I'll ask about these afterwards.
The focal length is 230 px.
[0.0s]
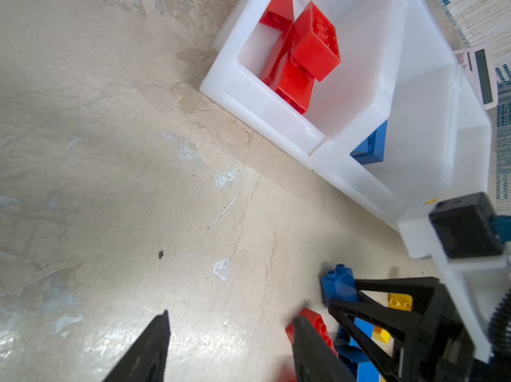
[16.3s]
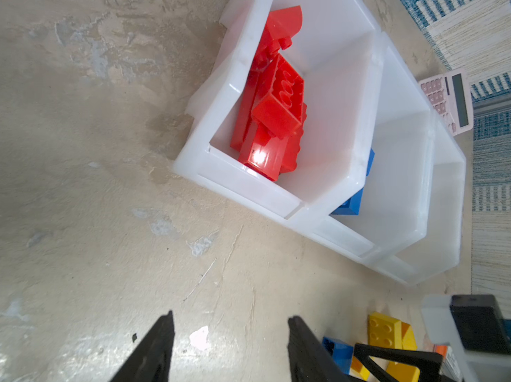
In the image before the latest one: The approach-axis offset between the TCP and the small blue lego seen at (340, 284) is 0.111m.
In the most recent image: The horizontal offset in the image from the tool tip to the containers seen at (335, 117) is 0.094m to the right.
